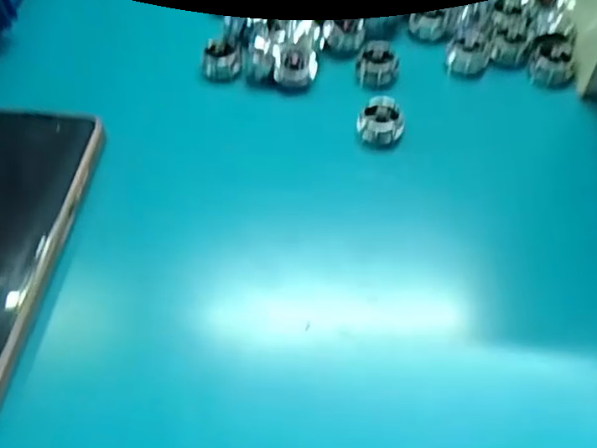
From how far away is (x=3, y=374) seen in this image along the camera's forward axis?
261 millimetres

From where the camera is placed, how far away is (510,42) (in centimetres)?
37.5

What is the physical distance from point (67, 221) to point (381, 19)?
232 mm

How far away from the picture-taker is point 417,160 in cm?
45.5

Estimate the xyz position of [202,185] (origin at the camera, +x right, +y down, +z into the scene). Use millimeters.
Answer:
(-73, -29, 469)

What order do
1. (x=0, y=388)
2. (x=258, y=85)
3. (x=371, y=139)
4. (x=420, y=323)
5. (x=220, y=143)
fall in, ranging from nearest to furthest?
(x=0, y=388) → (x=371, y=139) → (x=258, y=85) → (x=220, y=143) → (x=420, y=323)

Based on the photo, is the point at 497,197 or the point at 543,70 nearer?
the point at 543,70

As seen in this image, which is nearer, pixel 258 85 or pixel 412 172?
pixel 258 85

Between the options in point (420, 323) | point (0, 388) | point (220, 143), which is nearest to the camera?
point (0, 388)

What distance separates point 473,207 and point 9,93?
33.3 centimetres

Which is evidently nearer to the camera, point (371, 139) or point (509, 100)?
point (371, 139)

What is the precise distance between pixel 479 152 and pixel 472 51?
0.260 ft

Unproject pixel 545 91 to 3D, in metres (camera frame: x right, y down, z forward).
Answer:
(0.150, -0.081, 0.375)

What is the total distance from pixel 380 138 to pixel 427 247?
0.186 meters

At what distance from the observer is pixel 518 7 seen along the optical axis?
0.393 metres

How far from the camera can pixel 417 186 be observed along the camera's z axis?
47.6 centimetres

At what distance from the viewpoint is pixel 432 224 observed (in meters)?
0.490

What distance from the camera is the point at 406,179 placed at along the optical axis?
1.546ft

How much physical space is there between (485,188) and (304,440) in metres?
0.285

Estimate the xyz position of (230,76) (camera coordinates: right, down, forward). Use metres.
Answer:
(-0.042, -0.090, 0.378)

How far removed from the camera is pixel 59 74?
1.310 feet

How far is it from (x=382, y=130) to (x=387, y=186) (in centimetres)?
14.3

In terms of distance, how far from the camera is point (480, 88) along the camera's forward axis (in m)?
0.386
